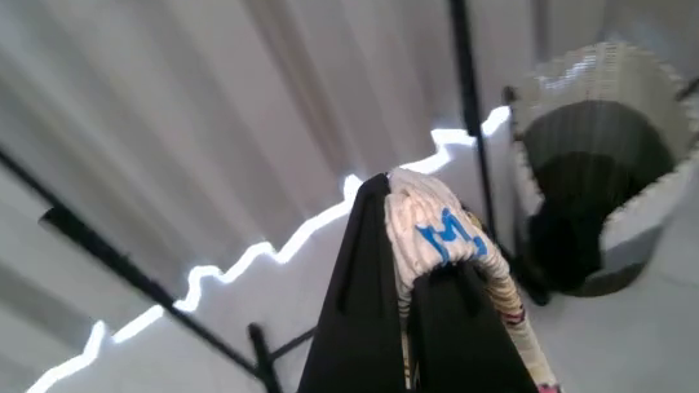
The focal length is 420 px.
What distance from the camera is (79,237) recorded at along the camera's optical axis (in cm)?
61.4

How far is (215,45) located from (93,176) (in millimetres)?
465

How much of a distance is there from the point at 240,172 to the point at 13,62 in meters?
0.568

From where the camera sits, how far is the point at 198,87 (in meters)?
1.054

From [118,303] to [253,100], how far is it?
2.571 feet

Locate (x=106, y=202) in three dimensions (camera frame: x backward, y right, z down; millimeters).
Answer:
(-1132, -656, 16)

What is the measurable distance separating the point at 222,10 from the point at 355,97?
0.435m

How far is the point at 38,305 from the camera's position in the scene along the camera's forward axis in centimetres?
121.3

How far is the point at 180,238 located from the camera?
1.285 metres

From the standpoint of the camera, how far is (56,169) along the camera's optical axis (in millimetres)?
1025

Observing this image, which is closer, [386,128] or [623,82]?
[623,82]

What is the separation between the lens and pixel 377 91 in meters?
1.260

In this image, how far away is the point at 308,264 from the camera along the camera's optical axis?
1.339 metres

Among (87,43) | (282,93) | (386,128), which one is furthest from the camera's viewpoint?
(386,128)

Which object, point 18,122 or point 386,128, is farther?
point 386,128

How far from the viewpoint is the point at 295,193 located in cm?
136.2

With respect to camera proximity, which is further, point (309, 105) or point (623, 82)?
point (309, 105)

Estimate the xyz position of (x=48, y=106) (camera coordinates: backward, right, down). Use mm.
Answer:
(-957, -688, -206)

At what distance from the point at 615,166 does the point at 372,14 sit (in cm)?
74.9

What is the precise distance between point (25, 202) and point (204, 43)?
0.594 m

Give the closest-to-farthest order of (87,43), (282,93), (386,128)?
(87,43), (282,93), (386,128)

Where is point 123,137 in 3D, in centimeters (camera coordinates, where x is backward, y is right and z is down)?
(-105.2, -56.7, -14.7)

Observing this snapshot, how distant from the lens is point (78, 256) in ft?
3.860
